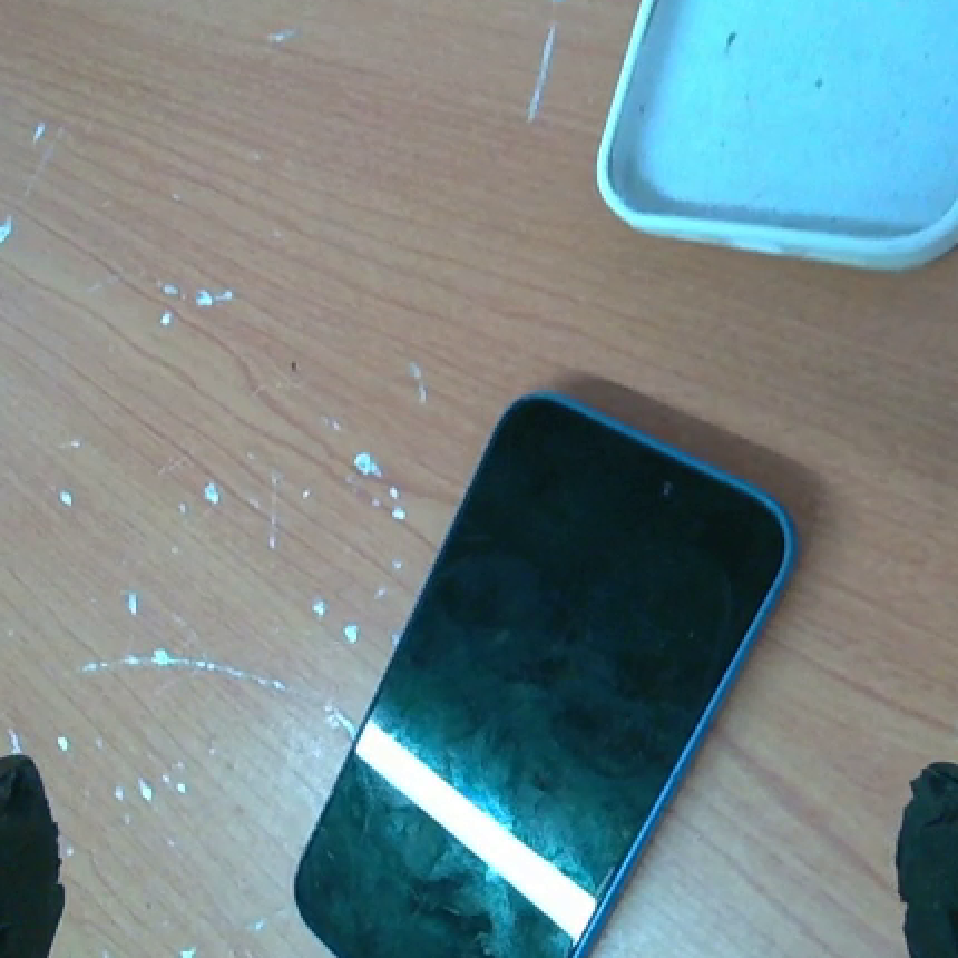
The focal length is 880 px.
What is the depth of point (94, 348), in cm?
28.8
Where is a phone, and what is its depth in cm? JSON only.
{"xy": [609, 573], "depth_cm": 18.1}
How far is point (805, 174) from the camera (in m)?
0.173
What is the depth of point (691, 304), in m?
0.187
